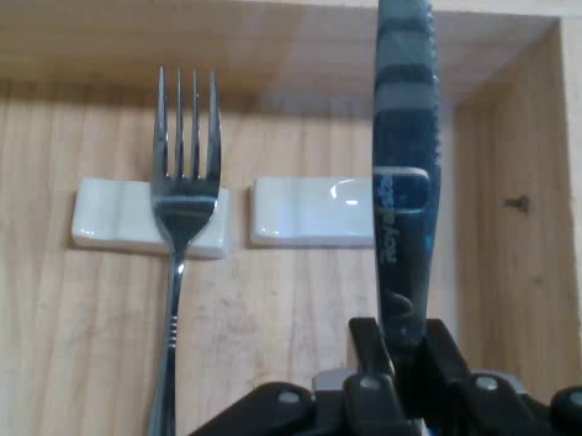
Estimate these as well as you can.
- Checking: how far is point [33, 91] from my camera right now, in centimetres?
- 40.0 centimetres.
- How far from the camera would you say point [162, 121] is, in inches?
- The depth is 14.6 inches.
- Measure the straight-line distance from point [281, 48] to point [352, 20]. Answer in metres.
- It comes to 0.039 metres.
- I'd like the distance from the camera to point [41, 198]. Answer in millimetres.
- 382 millimetres, roughly.
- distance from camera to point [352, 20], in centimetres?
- Approximately 34.7 centimetres.
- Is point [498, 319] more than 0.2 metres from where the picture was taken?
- Yes
